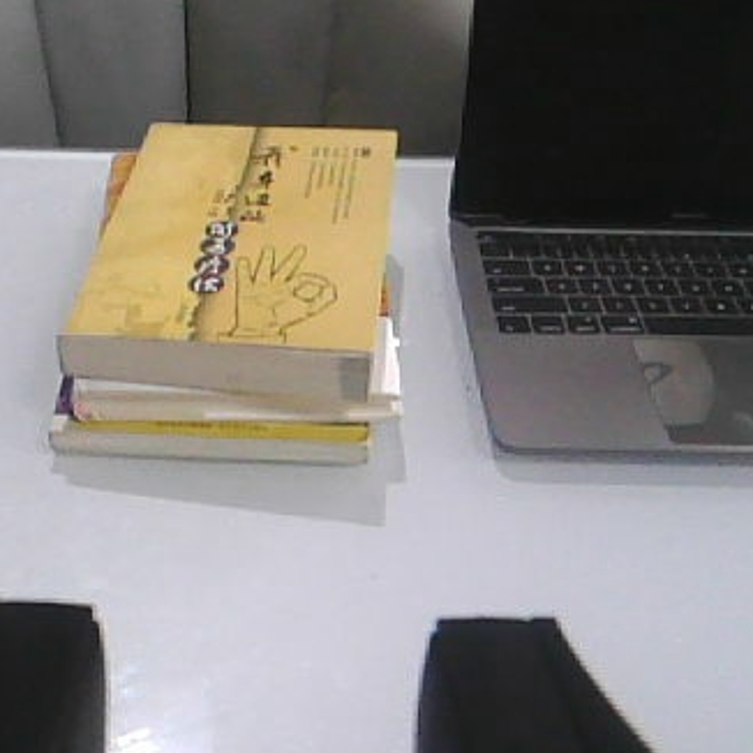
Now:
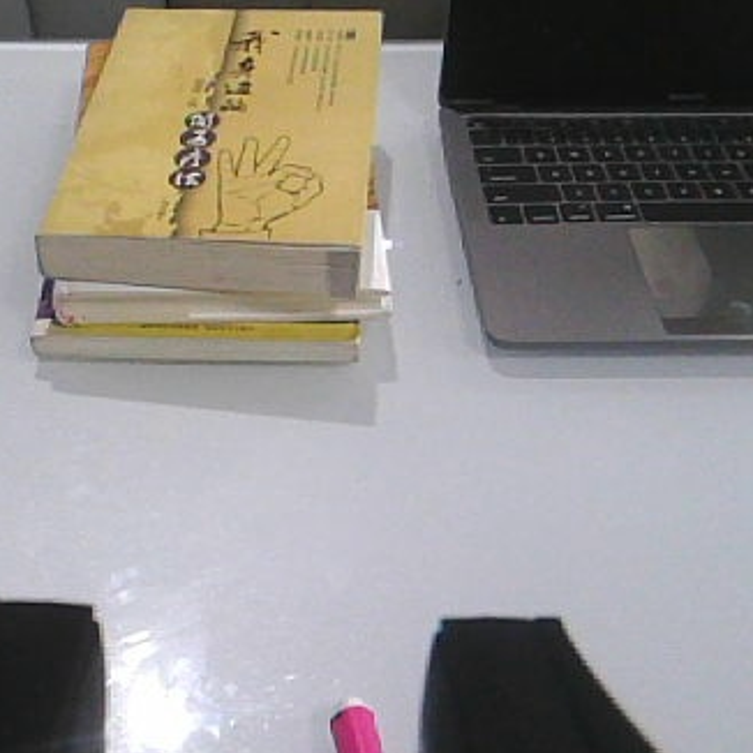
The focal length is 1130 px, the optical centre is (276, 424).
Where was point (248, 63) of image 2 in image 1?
[267, 176]
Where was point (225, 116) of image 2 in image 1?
[244, 226]
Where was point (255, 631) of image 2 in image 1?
[261, 730]
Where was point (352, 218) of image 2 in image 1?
[364, 325]
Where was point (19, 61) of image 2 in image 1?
[47, 167]
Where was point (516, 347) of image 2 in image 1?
[523, 452]
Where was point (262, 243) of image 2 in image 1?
[277, 347]
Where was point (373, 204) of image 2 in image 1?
[384, 312]
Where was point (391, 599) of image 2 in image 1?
[397, 700]
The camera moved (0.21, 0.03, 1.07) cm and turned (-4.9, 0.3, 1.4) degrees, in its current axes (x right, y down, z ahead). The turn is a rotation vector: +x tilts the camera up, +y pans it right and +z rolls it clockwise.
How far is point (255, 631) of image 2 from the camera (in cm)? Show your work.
Same point in image 1: (261, 730)
Lens distortion: small
Without the rotation = (261, 730) rotated by (4.9, -0.3, -1.4) degrees = (262, 629)
Disparity in x = 262 - 255 = 7 px, too small to triangulate
Depth by eye ~ 43.3 cm
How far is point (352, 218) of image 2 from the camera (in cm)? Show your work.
Same point in image 1: (364, 325)
Lens distortion: small
Without the rotation = (364, 325) rotated by (4.9, -0.3, -1.4) degrees = (355, 225)
Disparity in y = 225 - 218 = 7 px, too small to triangulate
Depth by eye ~ 50.0 cm
